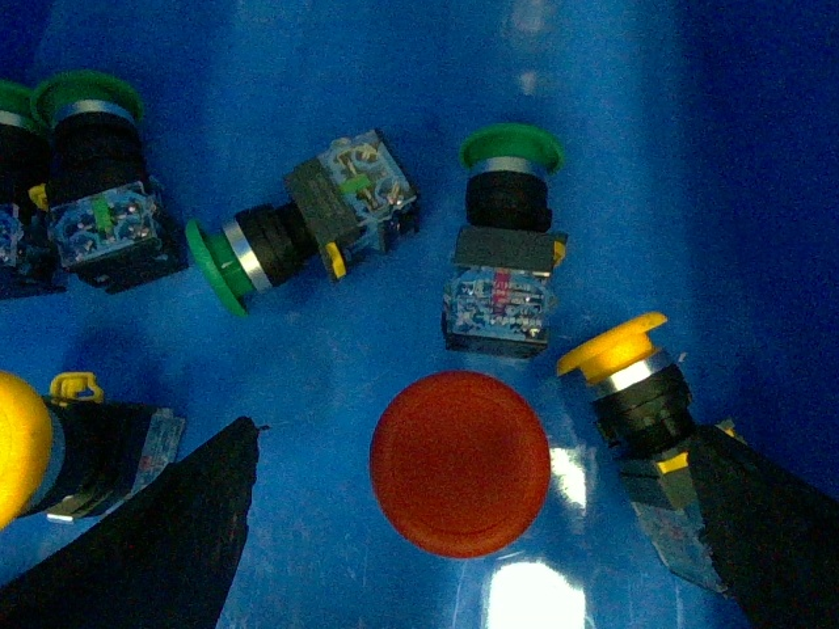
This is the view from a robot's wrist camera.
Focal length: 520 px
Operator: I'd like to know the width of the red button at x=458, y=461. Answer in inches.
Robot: roughly 1.5 inches
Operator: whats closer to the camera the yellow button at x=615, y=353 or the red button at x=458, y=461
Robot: the red button
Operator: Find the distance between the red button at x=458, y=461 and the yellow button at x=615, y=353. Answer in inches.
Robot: roughly 3.0 inches
